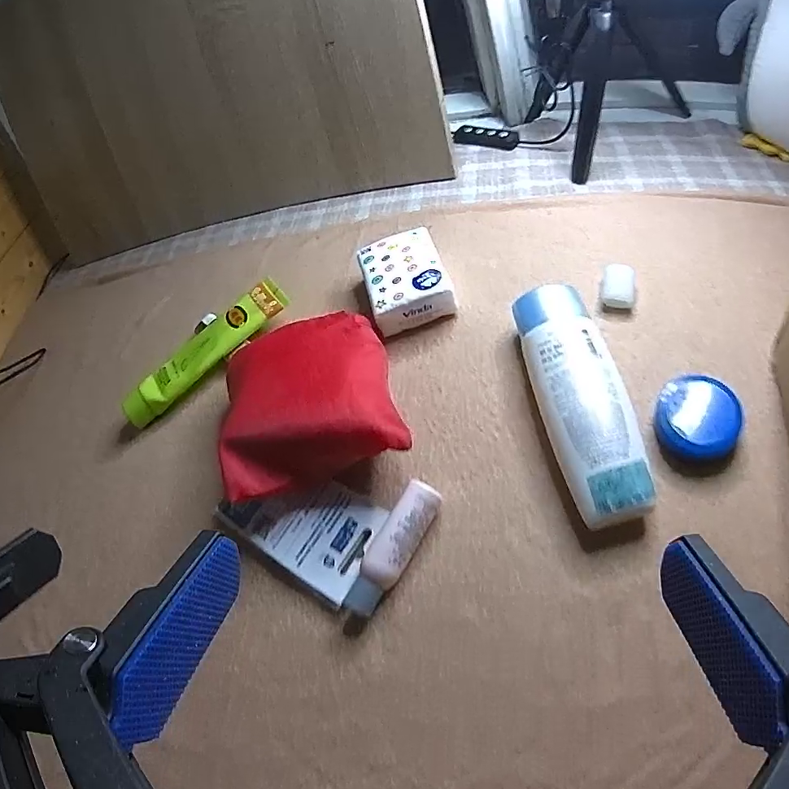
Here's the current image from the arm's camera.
If the red pouch @ (304, 400) and the white bottle @ (584, 404) exchange spots in this image, where does the white bottle @ (584, 404) sit relative to the red pouch @ (304, 400), left or right? Answer: left
Turn this picture through a half turn: is the blue round tin @ (699, 425) then on the left or right of it? Answer: left
Of the green tube @ (201, 351) or the small pink tube @ (401, 534), which one would someone be wrong to call the one on the right in this photo? Answer: the green tube
In a vertically flipped version of this photo, is the blue round tin @ (699, 425) on the right or left? Answer: right
Suppose the robot picks up the flat printed packet @ (304, 539), then the tripod @ (608, 30). Which way does its hand move between the picks, left or right? Answer: right
If the small pink tube @ (401, 534) tows the tripod @ (608, 30) behind it, which way is the pair heading in the image, right or left? Answer: left
